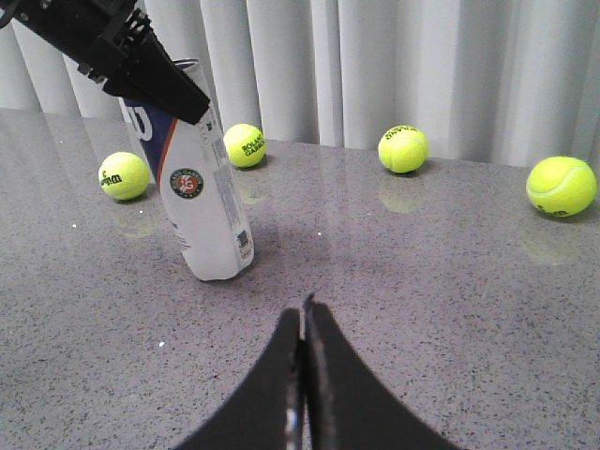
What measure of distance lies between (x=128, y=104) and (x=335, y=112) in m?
0.449

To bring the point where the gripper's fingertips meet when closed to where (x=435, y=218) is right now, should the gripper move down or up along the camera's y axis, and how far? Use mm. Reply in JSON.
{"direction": "up", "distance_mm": 26}

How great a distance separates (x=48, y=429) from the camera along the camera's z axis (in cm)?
34.3

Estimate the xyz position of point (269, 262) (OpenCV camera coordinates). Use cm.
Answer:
(-3.0, 5.3, 50.3)

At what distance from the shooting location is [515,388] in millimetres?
336

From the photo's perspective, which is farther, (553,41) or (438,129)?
(438,129)

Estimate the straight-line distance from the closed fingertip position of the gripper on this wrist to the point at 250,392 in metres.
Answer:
0.042

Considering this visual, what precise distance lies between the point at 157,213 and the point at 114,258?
105 mm

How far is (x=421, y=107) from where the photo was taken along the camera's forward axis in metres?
0.704

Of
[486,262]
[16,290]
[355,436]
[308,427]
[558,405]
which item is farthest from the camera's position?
[16,290]

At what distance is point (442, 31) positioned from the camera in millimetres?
630

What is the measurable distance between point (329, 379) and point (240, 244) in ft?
1.273

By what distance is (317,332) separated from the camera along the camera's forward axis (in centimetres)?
9.7

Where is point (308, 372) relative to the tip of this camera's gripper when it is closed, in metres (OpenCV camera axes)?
(-0.001, -0.001, -0.026)

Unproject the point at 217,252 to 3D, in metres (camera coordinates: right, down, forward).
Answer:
(-0.078, 0.038, 0.452)

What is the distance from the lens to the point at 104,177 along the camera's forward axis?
0.647 meters

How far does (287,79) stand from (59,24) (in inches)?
19.89

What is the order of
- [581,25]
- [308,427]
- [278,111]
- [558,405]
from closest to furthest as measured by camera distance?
[308,427] < [558,405] < [581,25] < [278,111]

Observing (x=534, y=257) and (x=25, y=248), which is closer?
(x=534, y=257)

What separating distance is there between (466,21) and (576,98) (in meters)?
0.176

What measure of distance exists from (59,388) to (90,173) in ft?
1.572

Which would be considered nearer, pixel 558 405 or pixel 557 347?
pixel 558 405

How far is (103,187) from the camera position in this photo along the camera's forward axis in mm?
656

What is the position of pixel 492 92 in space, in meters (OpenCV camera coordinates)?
(0.278, -0.173, 0.662)

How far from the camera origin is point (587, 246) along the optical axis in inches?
18.76

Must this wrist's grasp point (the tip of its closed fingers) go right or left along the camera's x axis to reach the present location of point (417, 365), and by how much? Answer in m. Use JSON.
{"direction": "right", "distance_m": 0.091}

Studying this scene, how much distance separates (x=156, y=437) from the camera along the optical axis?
1.078ft
